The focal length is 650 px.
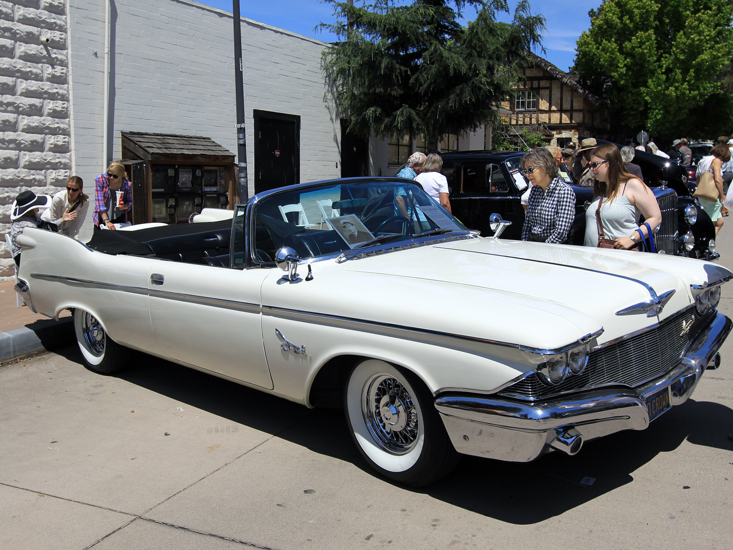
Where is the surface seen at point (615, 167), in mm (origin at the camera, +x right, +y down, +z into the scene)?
(1918, -827, 4996)

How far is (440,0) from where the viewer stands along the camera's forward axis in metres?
13.7

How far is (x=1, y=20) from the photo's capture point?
27.8 ft

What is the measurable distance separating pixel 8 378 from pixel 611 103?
1460 inches

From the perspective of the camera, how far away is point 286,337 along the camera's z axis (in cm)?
351

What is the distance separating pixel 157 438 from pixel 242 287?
116cm

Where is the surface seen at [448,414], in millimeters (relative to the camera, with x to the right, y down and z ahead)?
(358, 609, 2819)

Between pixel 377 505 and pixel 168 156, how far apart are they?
8.32 metres

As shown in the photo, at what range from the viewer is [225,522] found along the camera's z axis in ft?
9.91

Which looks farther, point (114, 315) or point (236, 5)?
point (236, 5)

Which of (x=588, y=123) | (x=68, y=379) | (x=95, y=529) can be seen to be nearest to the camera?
(x=95, y=529)

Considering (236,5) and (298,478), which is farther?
(236,5)

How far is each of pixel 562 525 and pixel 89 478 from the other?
247 cm

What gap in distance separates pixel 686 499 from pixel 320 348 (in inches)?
73.9

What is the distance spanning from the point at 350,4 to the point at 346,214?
10910 millimetres

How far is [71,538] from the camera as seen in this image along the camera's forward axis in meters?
2.94

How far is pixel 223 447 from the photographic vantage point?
12.8ft

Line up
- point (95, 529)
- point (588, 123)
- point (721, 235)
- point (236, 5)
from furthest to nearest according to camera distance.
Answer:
point (588, 123)
point (721, 235)
point (236, 5)
point (95, 529)

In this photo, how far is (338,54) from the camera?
543 inches

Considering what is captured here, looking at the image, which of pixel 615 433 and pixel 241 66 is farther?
pixel 241 66

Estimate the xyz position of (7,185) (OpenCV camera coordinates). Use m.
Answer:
(-4.82, -1.21, 8.68)

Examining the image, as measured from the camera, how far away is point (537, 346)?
2.57 m

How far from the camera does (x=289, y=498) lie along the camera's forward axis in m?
3.23
